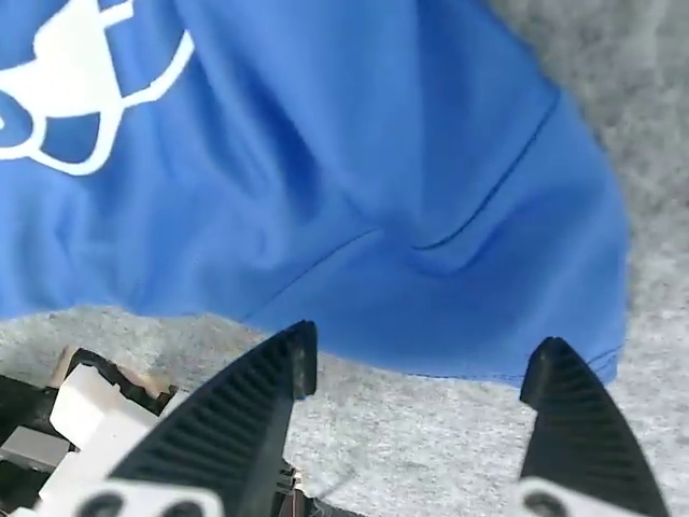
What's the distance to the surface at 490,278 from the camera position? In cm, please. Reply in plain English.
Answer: About 15 cm from the camera.
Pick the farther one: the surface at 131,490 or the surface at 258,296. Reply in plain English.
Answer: The surface at 258,296, by depth.
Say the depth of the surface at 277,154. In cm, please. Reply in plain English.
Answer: Depth: 14 cm.
